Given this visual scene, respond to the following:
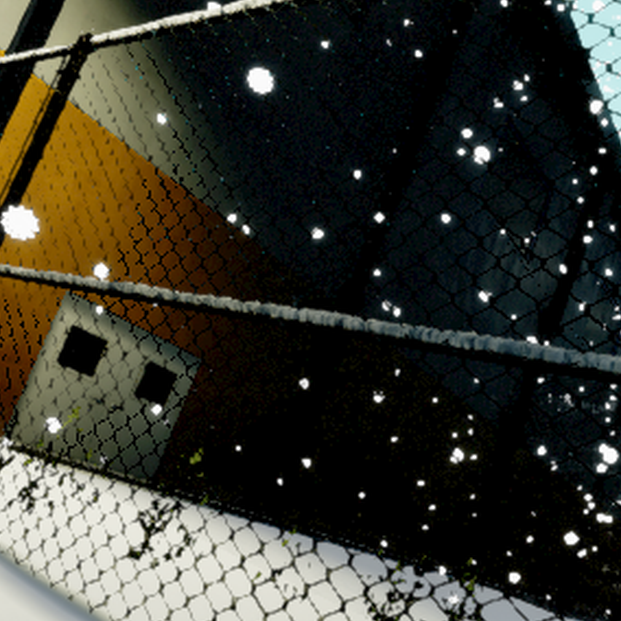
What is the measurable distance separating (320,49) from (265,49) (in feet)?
4.86

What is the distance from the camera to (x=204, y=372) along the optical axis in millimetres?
13766

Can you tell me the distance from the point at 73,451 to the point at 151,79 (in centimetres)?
624

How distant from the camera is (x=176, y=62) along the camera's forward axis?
1287cm

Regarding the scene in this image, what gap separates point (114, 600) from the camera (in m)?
3.10

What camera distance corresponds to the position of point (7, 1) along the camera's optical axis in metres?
10.9

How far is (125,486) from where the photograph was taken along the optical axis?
37.5 ft

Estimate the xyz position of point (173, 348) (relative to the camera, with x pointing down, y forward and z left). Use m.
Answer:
(0.84, 13.41, 2.42)

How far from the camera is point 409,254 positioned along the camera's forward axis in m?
18.1

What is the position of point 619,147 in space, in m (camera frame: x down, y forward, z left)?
(-5.43, 24.35, -10.84)

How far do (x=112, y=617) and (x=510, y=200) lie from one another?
20574 millimetres

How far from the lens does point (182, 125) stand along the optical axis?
13047 mm

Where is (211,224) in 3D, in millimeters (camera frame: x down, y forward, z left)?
(-1423, 13617, 1699)

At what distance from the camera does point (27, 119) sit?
11.2 m

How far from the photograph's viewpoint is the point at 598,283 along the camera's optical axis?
26.8m
